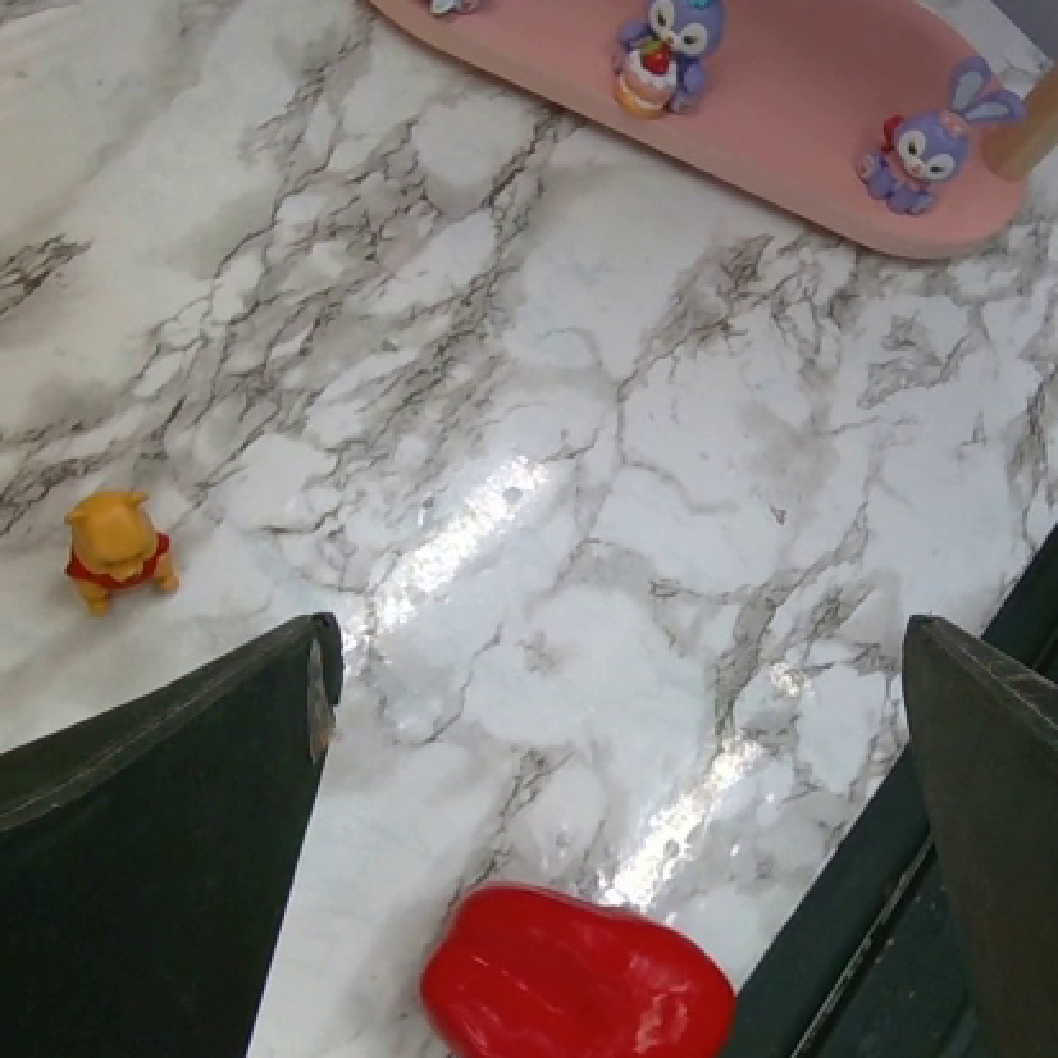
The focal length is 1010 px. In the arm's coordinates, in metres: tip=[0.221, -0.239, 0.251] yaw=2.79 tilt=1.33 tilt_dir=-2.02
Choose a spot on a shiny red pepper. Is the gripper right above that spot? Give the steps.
Shiny red pepper: pixel (582, 1008)
Where the gripper would land: (412, 835)
Offset right in the image ≈ 0.047 m
Offset up in the image ≈ -0.054 m
Image right, in the arm's axes = (cos(yaw), sin(yaw)) = (cos(2.79), sin(2.79)) = (-0.939, 0.344)
Image up, in the arm's axes = (-sin(yaw), cos(yaw)) = (-0.344, -0.939)
Move = offset right · image right + offset up · image up = 0.047 · (-0.939, 0.344) + (-0.054) · (-0.344, -0.939) = (-0.026, 0.067) m
Target = tip + move = (0.221, -0.239) + (-0.026, 0.067) = (0.195, -0.172) m
Distance to move = √((-0.026)² + 0.067²) = 0.072 m
Lined up (within 0.02 m)? 0.072 ≥ 0.02, so no
